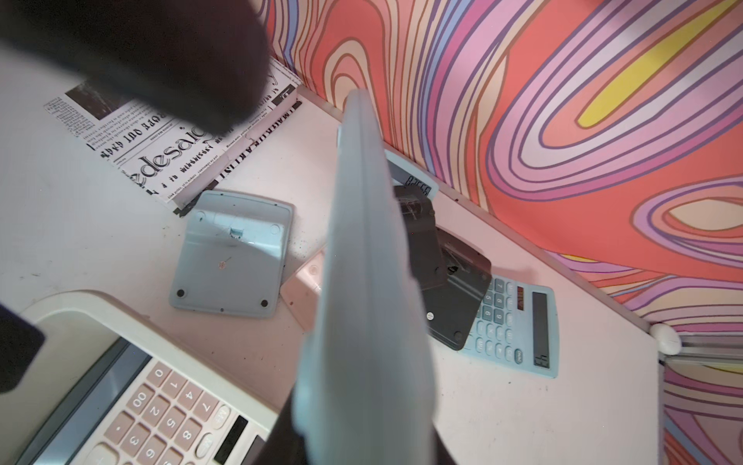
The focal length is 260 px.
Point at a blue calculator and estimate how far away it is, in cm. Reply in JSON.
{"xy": [514, 334], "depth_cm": 36.9}
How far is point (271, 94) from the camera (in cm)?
37.3
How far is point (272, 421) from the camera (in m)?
0.17
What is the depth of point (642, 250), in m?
0.40
